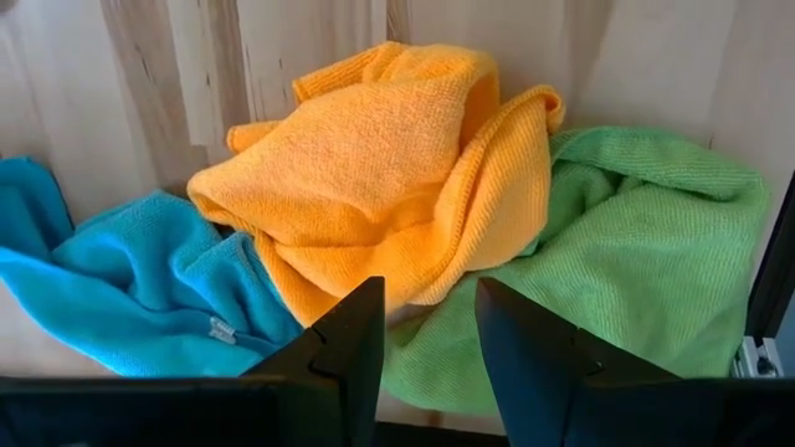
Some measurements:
1. Would the light blue towel @ x=137, y=286 be left of centre in a horizontally flipped copy of this image?
A: no
B: yes
A: no
2. If the camera swivels sideways, in which direction, right or left, does the light blue towel @ x=137, y=286 get centred before it is lost?
A: left
B: right
A: left
